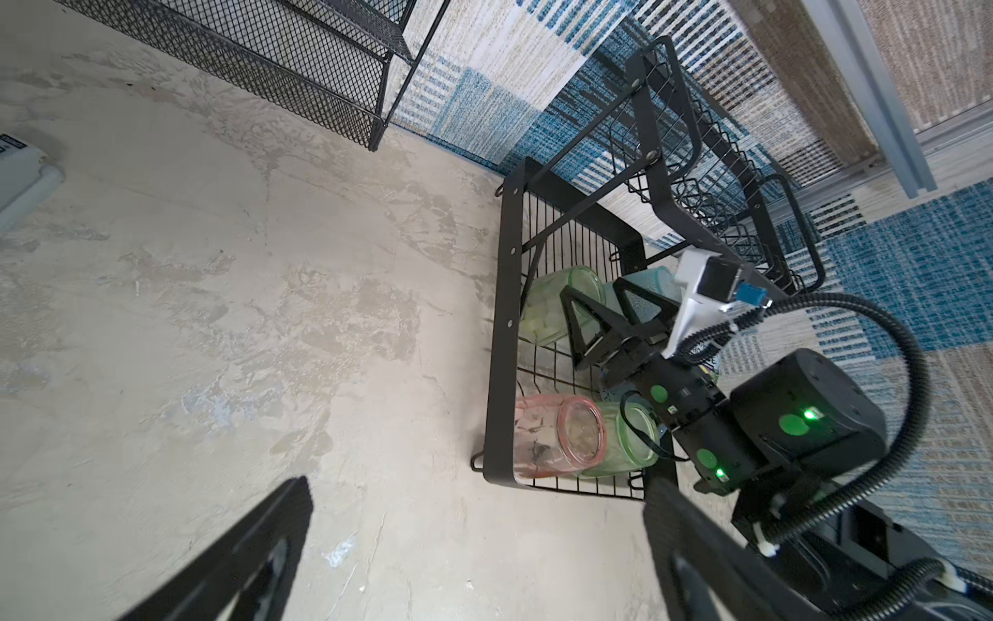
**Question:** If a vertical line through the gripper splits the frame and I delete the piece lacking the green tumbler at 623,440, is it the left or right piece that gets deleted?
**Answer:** left

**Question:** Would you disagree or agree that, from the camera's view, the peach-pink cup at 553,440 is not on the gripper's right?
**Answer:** disagree

